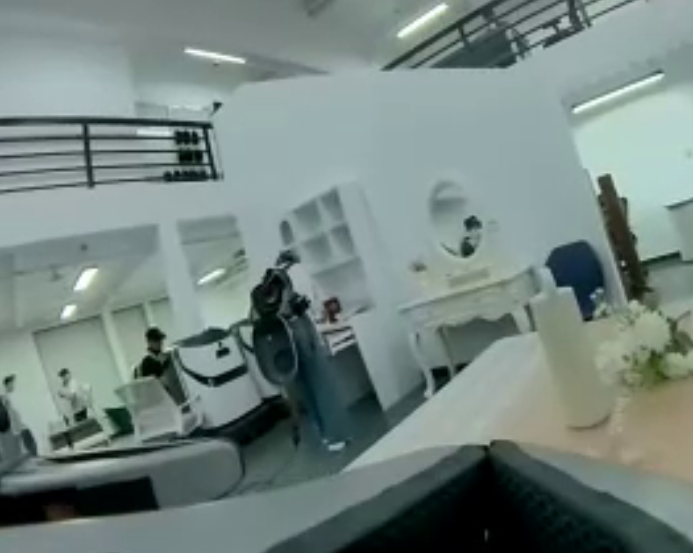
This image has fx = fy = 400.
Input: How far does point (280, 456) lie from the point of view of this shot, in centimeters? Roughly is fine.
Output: Roughly 299 cm.
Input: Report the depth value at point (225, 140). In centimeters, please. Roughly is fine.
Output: Roughly 481 cm.
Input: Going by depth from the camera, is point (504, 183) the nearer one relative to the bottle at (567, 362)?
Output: No.
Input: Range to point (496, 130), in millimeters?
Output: Roughly 2598 mm.
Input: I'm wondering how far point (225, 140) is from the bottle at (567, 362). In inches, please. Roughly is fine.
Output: Roughly 197 in.
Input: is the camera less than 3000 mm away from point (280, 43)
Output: No.
